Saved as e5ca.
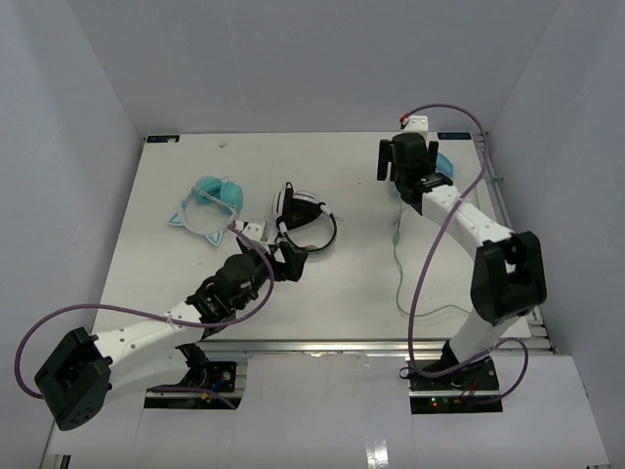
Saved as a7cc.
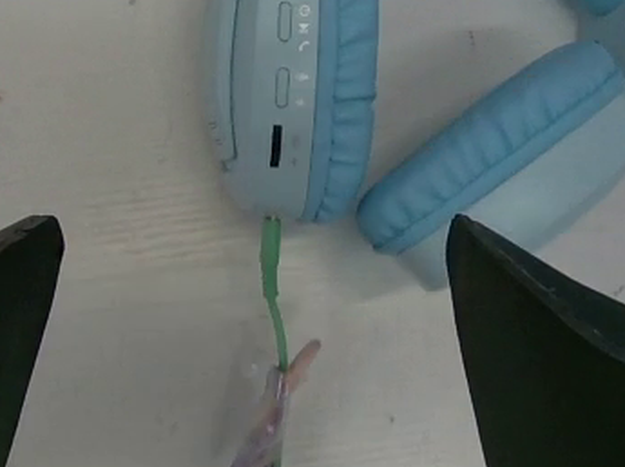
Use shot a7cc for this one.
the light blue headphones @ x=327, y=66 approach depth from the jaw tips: 0.085 meters
